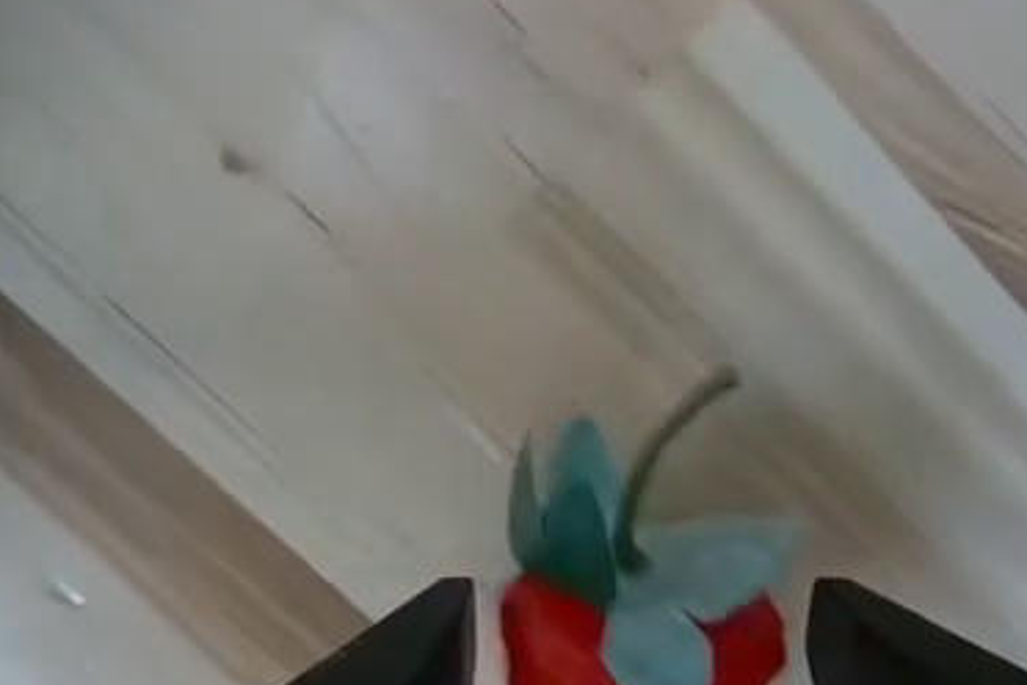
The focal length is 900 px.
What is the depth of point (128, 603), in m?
0.114
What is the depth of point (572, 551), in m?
0.110
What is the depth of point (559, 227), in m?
0.112
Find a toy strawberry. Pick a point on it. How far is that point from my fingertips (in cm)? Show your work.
Where the fingertips would meet: at (661, 626), depth ~ 11.0 cm
Toy strawberry: at (641, 628), depth ~ 10.2 cm
Ahead = object depth - fingertip depth = 10.2 - 11.0 = -0.8 cm
Right of the fingertips ~ -0.3 cm
Down from the fingertips ~ -0.1 cm
Straight-line distance = sqrt(ahead**2 + right**2 + down**2) = sqrt((-0.8)**2 + (-0.3)**2 + (-0.1)**2) = 0.9 cm
